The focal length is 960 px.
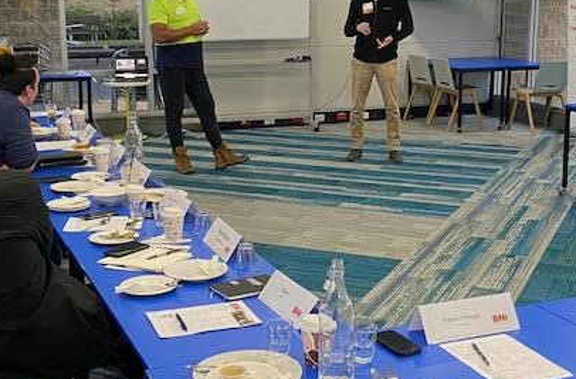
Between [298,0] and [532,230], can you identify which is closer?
[532,230]

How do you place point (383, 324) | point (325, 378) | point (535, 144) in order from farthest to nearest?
point (535, 144) → point (383, 324) → point (325, 378)

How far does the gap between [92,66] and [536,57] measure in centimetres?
497

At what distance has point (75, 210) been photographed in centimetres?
387

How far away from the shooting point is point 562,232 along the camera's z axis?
19.9 ft

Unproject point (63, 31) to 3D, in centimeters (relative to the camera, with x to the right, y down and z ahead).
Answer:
(-225, -157, 972)

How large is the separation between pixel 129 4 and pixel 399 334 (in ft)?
26.5

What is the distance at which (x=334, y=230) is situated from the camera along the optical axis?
611cm

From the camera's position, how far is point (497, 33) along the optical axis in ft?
37.1

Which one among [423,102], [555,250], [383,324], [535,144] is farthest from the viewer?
[423,102]

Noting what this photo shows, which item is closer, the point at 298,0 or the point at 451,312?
the point at 451,312

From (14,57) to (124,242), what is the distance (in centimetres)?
160

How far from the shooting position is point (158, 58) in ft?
25.9

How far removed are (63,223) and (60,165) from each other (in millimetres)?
1072

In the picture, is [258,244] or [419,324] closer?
[419,324]

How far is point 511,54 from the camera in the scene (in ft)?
37.3

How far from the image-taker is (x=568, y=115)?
7.04m

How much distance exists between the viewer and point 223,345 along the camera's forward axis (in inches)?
95.4

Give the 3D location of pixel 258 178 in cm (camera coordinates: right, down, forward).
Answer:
(-23, -9, 778)

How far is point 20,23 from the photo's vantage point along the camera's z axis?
9.62 meters

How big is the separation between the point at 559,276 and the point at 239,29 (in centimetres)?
558

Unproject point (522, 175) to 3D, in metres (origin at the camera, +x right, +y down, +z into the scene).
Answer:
(1.93, -0.12, 7.84)

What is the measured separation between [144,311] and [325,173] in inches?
209
